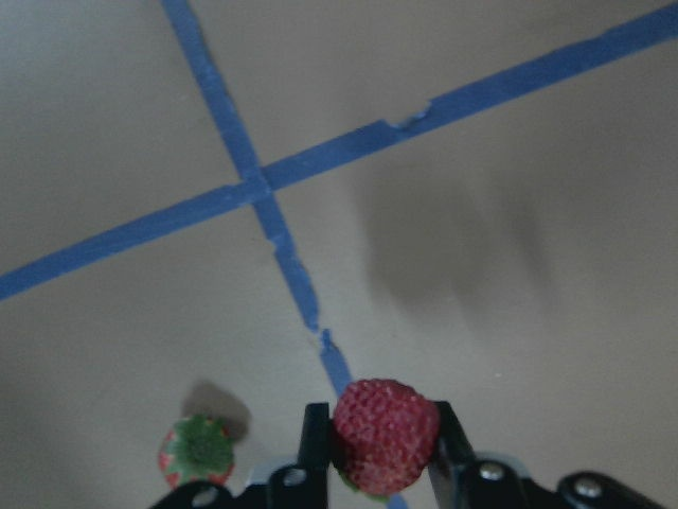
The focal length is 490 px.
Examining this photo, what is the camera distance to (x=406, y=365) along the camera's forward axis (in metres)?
0.203

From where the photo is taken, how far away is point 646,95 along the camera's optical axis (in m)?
0.161

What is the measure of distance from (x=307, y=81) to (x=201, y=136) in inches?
1.79

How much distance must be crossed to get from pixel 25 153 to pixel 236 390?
131 mm

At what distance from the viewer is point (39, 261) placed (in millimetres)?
212

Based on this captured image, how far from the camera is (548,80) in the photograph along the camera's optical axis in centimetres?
16.3

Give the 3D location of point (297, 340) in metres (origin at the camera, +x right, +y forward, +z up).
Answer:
(-0.018, 0.207, -0.036)

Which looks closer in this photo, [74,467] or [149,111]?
[149,111]

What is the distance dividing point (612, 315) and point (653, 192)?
0.047 meters

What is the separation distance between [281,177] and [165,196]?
4.8 cm

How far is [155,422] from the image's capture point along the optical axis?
0.755 ft

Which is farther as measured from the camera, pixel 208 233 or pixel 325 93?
pixel 208 233

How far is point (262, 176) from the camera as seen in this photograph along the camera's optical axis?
7.36 inches

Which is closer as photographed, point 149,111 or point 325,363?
point 149,111

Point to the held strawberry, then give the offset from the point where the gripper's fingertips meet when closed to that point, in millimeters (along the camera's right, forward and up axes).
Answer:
[386, 433], offset (0, -29, 10)

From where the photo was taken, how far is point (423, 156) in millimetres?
177

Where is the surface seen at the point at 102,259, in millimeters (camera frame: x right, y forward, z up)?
(-100, 207, -1)

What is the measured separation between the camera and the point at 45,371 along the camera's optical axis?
9.08 inches
